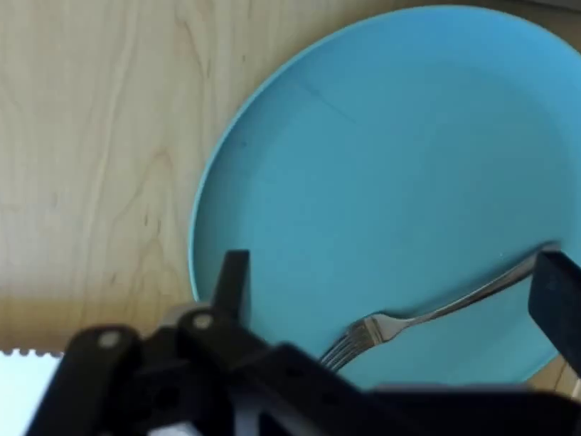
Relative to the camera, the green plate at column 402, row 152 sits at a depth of 0.295 metres.
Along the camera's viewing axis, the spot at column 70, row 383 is 0.095 metres out.
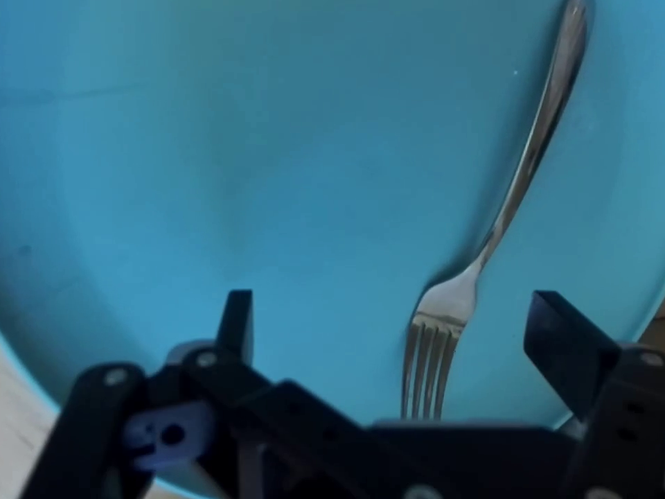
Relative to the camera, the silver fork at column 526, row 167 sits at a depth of 0.196 metres.
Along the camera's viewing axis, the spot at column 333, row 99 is 0.173 metres out.
